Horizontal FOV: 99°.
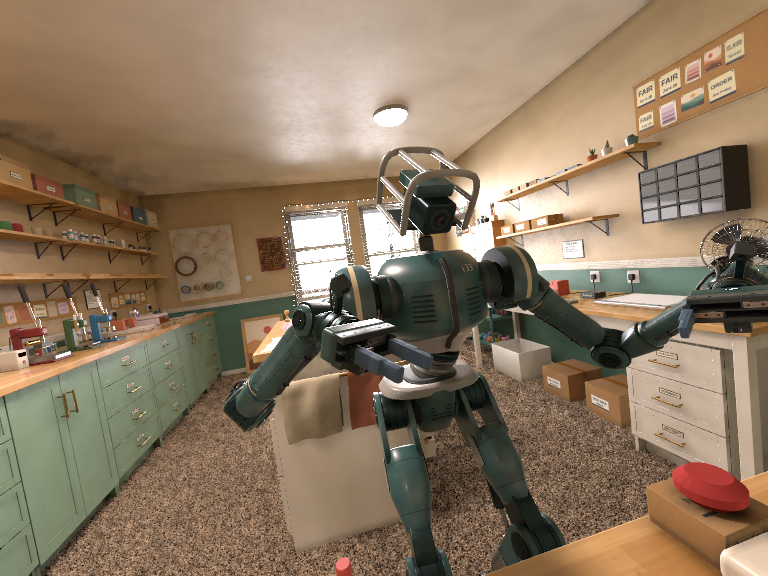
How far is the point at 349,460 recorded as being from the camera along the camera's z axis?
1.435 metres

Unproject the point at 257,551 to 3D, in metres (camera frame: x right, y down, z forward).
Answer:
(-0.555, 1.157, 1.440)

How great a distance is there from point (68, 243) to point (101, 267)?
0.604m

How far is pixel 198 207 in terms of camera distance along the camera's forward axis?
4.249 metres

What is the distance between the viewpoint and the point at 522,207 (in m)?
3.172

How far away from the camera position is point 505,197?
3082 millimetres

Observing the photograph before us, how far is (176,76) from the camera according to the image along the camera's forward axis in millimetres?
1946

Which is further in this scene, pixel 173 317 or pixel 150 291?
pixel 150 291

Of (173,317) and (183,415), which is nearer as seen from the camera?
(183,415)

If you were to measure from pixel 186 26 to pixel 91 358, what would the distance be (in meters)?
1.843

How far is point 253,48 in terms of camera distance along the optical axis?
180.1cm

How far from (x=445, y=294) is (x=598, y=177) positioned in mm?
2243

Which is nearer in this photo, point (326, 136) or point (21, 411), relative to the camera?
point (21, 411)

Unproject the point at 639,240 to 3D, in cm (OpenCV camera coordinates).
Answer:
(164.3, -30.5, 210.9)

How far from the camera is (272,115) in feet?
8.389

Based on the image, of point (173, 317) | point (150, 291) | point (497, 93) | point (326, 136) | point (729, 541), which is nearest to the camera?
point (729, 541)

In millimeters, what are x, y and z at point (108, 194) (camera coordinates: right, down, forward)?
(-2916, -990, 3471)

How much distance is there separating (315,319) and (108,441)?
7.416ft

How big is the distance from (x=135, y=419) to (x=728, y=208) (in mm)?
3591

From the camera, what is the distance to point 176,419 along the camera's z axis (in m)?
2.991

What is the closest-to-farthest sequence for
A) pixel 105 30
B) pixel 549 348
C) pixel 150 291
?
pixel 105 30 < pixel 549 348 < pixel 150 291

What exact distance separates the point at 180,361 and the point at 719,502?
3600 millimetres

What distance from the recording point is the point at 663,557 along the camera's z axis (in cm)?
40.4
